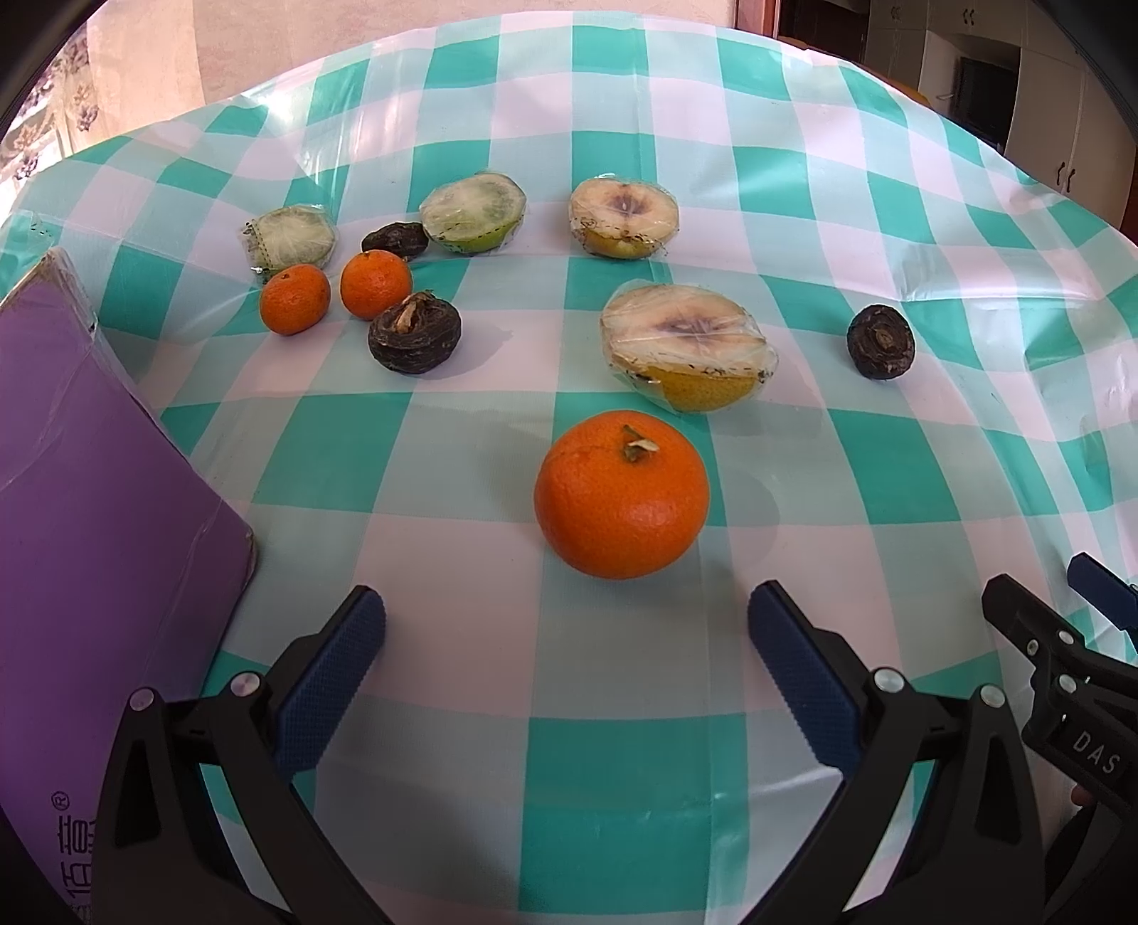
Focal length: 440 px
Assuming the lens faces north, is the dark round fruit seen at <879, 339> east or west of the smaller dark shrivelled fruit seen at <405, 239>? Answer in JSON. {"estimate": "east"}
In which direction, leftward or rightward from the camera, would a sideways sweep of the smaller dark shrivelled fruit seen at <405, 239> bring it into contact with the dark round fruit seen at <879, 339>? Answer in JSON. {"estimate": "rightward"}
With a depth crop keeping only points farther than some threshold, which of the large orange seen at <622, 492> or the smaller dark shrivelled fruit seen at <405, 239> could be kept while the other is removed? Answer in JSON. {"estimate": "the smaller dark shrivelled fruit"}
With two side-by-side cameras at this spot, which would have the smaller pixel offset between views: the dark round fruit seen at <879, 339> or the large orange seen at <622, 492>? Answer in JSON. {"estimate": "the dark round fruit"}
